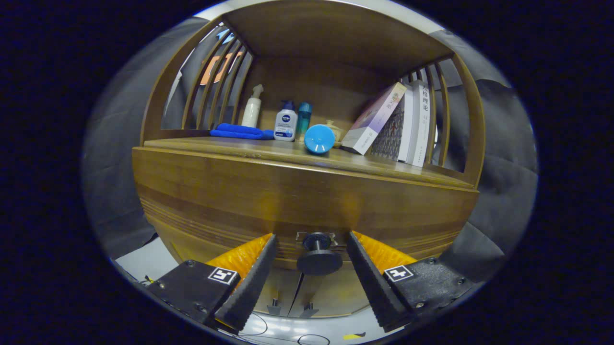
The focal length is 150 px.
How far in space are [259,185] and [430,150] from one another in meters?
0.376

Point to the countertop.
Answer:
[268,149]

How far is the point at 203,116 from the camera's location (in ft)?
0.853

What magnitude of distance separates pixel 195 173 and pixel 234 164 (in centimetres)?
4.5

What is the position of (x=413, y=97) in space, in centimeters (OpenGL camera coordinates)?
(26.9, 23.2, -28.5)

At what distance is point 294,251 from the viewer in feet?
0.458

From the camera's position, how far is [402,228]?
0.140 metres

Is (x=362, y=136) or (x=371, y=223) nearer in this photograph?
(x=371, y=223)

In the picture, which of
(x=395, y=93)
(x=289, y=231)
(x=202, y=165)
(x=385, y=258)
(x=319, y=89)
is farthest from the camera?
(x=319, y=89)

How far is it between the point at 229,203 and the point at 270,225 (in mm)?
43

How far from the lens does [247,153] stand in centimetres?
11.6

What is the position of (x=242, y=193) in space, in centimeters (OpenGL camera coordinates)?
(-5.8, -1.8, -11.9)

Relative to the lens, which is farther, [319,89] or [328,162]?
[319,89]

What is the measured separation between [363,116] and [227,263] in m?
0.449

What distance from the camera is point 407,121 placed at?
302 millimetres

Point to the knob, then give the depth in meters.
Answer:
(319, 254), 0.090 meters

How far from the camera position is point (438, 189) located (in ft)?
0.419

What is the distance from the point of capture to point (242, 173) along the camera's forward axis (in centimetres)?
11.4

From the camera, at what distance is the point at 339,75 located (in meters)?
0.403
